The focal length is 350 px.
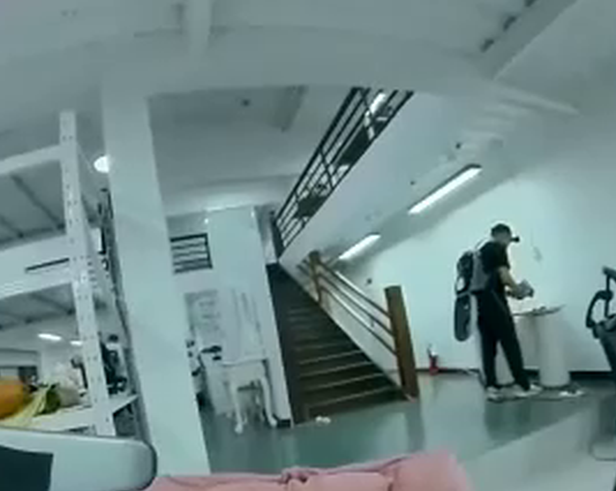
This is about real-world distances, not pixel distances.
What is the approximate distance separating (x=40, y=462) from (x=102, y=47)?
2.25 metres

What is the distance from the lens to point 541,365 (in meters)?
2.98

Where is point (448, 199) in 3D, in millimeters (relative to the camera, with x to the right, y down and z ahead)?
(1769, -626, 4589)

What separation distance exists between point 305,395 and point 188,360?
100.97 inches

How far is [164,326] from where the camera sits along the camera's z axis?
1.33 metres

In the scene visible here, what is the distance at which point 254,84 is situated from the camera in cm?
196.1

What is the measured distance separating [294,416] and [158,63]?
3106mm

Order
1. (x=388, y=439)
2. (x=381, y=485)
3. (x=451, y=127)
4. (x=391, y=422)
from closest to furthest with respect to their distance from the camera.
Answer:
1. (x=381, y=485)
2. (x=388, y=439)
3. (x=391, y=422)
4. (x=451, y=127)

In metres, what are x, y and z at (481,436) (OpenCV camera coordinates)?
(1.243, 1.201, 2.091)

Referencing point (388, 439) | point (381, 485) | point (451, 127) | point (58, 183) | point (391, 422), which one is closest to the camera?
point (381, 485)

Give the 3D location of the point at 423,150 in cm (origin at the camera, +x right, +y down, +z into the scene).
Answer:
(124.7, -104.6, 397.5)

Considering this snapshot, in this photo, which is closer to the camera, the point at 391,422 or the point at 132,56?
the point at 132,56

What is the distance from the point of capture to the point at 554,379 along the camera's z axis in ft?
9.32

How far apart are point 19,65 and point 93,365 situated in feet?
5.82

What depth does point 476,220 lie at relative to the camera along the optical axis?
4216mm

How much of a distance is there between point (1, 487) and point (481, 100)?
3.25 meters

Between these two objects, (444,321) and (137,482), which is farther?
(444,321)

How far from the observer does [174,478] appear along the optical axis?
56.9 cm

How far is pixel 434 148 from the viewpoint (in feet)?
12.91

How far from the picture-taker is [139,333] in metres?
1.27

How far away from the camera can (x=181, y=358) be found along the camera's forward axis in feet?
4.30

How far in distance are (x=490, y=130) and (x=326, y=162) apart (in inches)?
85.07

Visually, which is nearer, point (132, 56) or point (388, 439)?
point (132, 56)
